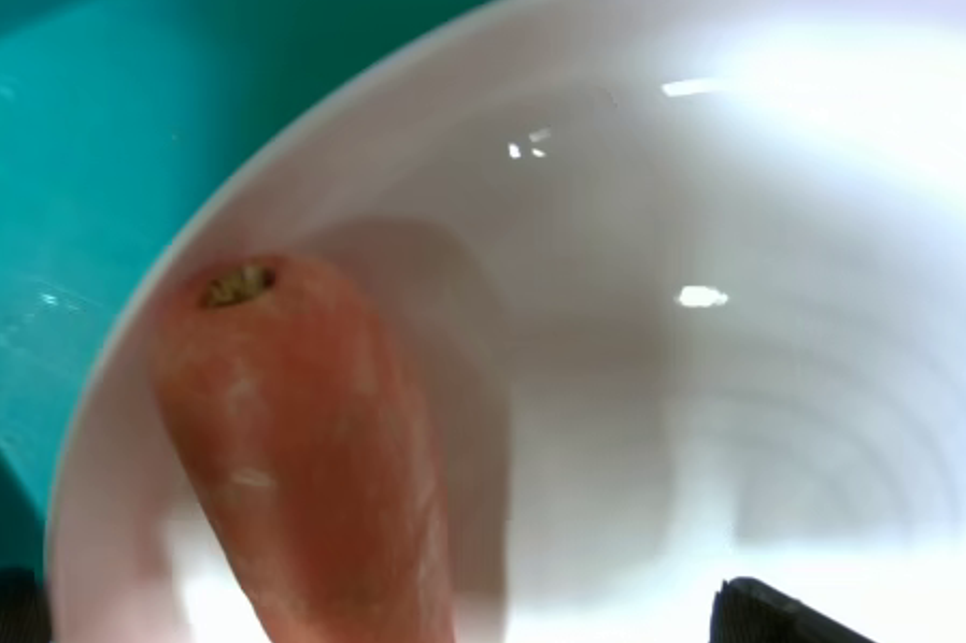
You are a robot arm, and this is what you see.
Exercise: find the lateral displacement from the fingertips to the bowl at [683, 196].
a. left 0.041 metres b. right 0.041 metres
b

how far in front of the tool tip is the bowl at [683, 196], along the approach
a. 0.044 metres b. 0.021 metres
b

